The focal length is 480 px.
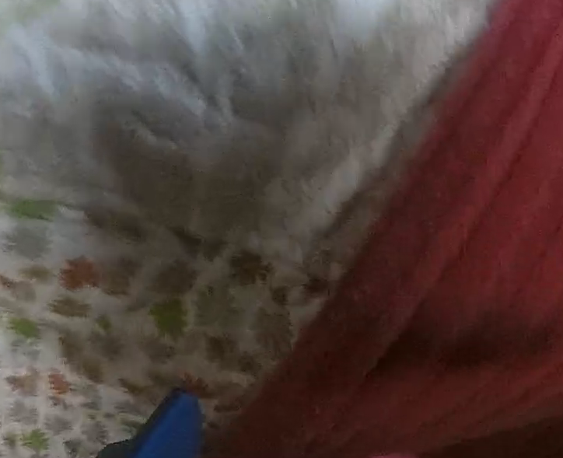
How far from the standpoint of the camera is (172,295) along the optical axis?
134 millimetres

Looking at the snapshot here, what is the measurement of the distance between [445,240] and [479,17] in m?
0.061

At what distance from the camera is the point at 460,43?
0.111 m

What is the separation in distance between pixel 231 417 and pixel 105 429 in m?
0.051

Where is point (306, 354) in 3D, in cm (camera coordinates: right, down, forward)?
(0.7, 3.6, 13.6)

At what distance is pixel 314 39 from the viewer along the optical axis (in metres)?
0.108

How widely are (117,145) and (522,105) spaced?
105 mm

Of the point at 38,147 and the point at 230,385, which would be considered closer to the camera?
the point at 38,147

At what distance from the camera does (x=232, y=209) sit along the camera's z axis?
123mm

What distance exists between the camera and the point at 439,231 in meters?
0.117

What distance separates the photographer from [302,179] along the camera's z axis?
0.121 m

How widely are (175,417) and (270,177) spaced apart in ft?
0.202

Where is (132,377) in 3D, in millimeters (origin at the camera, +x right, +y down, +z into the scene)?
(-51, 47, 148)

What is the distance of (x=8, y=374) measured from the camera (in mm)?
147

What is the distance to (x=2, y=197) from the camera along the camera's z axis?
0.117 m

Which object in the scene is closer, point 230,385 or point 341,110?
point 341,110

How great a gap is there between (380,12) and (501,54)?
0.035m

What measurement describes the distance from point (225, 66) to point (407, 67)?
4.4 centimetres

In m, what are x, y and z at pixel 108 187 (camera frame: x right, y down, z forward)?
(-0.045, -0.011, 0.119)

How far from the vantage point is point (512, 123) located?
114 mm
